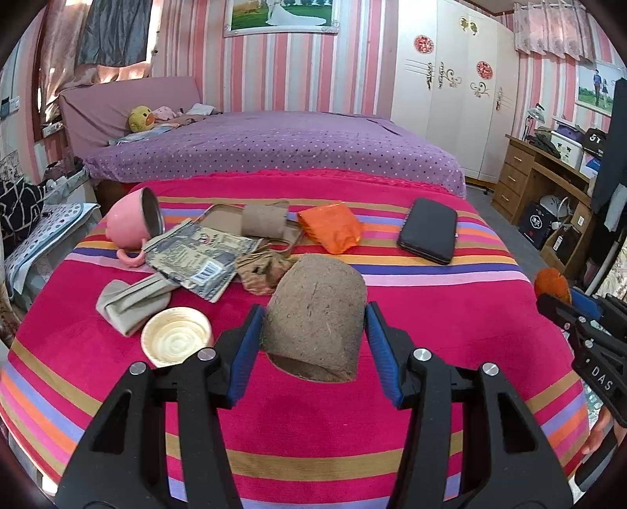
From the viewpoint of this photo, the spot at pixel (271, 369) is 17 cm away.
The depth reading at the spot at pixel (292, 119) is 156 cm.
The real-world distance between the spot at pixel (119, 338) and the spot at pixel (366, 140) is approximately 109 cm.
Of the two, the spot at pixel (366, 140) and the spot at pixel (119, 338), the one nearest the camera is the spot at pixel (119, 338).
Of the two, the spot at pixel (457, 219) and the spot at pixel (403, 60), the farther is the spot at pixel (403, 60).
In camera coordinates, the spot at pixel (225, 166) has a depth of 96 cm.
